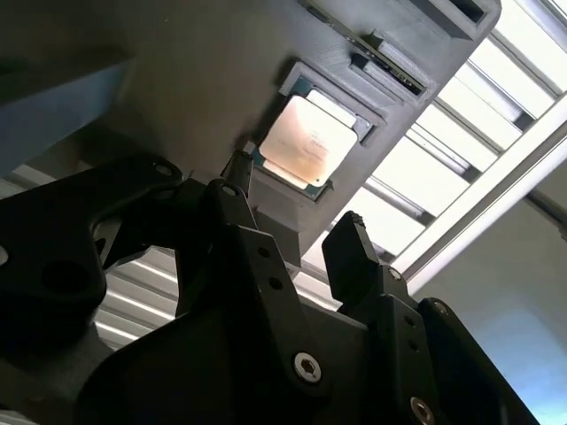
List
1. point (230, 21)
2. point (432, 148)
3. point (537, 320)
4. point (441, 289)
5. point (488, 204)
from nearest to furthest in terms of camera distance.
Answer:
1. point (230, 21)
2. point (432, 148)
3. point (488, 204)
4. point (441, 289)
5. point (537, 320)

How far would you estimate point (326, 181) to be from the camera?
20.6 cm

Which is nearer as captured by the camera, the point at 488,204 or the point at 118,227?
the point at 118,227

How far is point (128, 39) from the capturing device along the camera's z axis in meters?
0.17

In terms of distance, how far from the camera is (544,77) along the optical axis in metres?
0.19

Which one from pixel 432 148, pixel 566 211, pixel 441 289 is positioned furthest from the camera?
pixel 441 289

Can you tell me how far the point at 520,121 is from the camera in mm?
204

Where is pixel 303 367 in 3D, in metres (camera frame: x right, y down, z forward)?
(0.004, 0.028, 0.064)

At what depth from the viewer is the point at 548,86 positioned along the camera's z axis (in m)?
0.19

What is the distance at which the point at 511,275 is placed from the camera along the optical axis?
1.38 metres

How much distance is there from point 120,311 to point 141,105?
171 millimetres

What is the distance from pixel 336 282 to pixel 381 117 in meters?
0.10

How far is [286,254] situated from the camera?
20.2cm

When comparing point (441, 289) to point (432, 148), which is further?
point (441, 289)

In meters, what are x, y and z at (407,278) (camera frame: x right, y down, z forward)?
(0.095, 0.051, 0.266)

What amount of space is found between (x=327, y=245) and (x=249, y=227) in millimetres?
65

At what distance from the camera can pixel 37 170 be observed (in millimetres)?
211

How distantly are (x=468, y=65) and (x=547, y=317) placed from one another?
5.842 feet

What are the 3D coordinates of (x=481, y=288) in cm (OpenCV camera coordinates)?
(80.8, 31.1, 141.3)

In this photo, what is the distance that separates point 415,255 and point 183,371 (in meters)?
0.22

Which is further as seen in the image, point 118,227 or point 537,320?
point 537,320

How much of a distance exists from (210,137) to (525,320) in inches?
71.05

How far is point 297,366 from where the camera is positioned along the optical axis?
0.198ft
